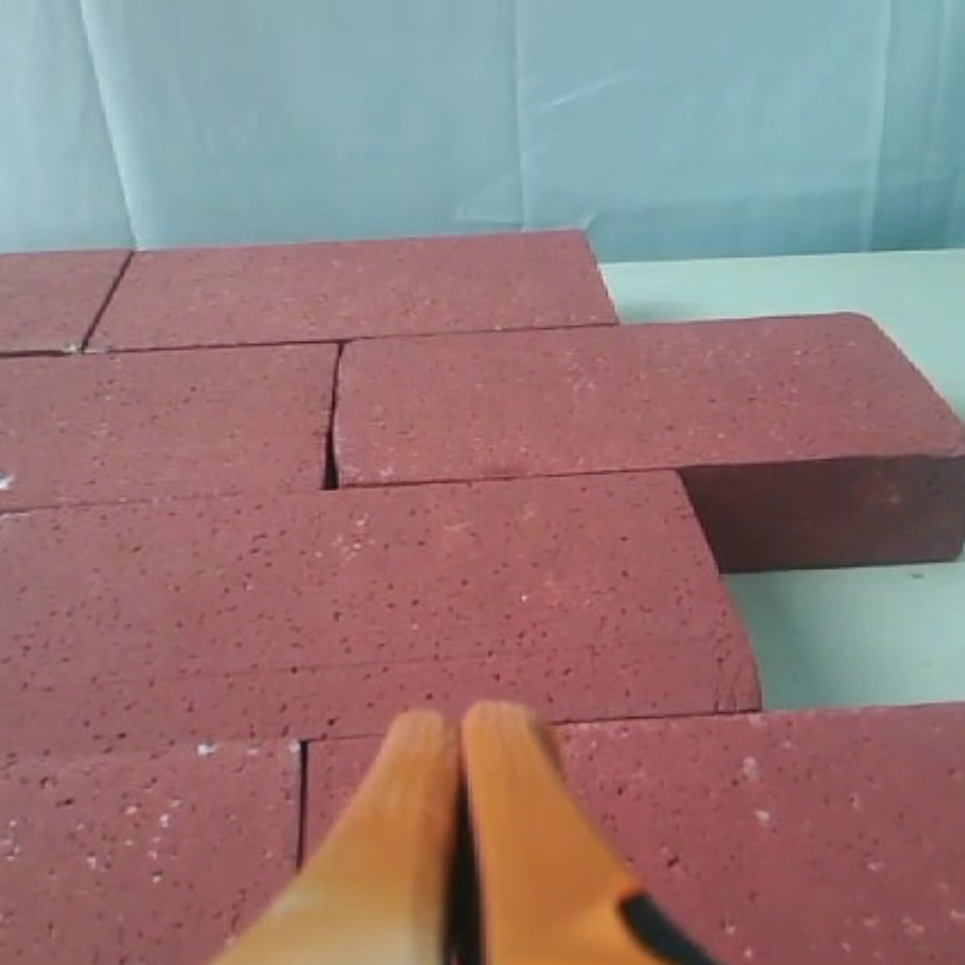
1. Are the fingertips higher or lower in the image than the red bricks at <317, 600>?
lower
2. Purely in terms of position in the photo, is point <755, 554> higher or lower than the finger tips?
higher
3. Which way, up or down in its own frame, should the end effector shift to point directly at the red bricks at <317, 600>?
down
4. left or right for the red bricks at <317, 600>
left
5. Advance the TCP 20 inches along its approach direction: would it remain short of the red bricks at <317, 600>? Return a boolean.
false
